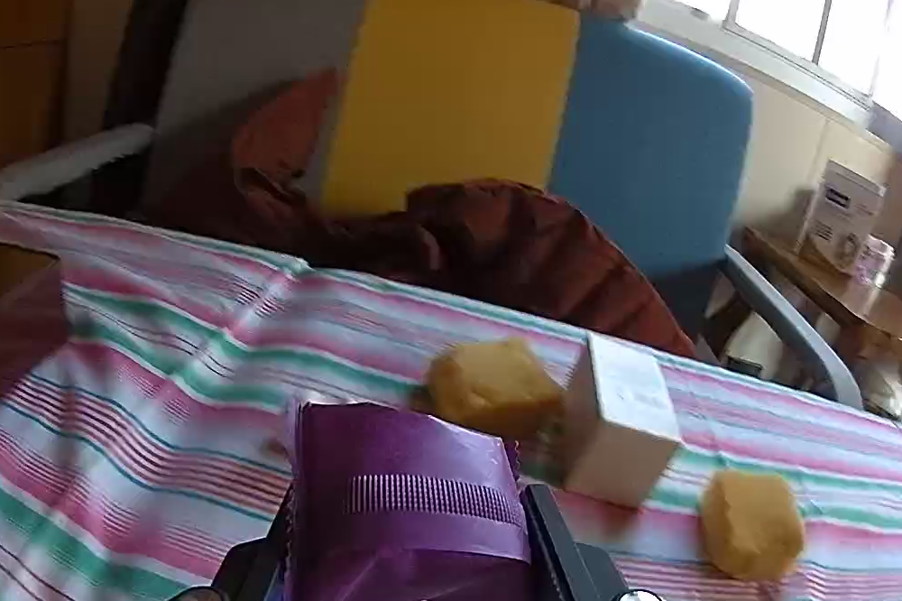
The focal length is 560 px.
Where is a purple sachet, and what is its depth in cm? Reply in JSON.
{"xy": [409, 524], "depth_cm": 9.2}
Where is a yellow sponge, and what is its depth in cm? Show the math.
Position in the image: (494, 389)
Edge pixels: (429, 367), (562, 400)
Apparent size = √((562 - 429)² + (400 - 367)²) = 137 px
Real size ≈ 8.1 cm
Depth = focal length · real size / apparent size = 560 · 8.1 / 137 = 33.1 cm
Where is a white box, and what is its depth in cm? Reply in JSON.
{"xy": [621, 434], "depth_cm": 27.3}
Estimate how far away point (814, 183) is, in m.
1.12
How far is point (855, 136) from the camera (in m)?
1.05
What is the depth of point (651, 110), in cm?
86.8
